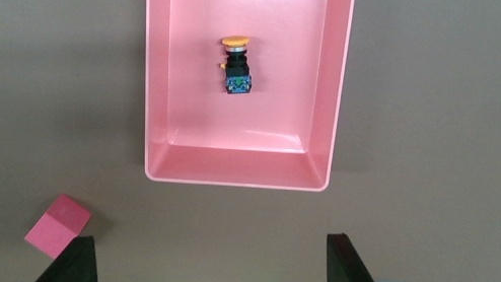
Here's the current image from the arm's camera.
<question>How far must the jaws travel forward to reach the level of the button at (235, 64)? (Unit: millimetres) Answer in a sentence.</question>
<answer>Along the tool axis, the button at (235, 64) sits beyond the tool tip by 388 millimetres.</answer>
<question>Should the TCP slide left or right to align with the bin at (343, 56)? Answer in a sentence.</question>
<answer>With respect to the fingers, the bin at (343, 56) is located on the right.</answer>
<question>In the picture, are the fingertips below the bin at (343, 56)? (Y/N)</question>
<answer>Y.</answer>
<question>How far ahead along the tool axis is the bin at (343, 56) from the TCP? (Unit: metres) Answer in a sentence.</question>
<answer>The along-axis distance from the fingertips to the bin at (343, 56) works out to 0.318 metres.</answer>
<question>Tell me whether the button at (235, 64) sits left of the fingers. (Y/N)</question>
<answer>N</answer>
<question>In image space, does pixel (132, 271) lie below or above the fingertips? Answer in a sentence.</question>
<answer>In the image, pixel (132, 271) is below the fingertips.</answer>
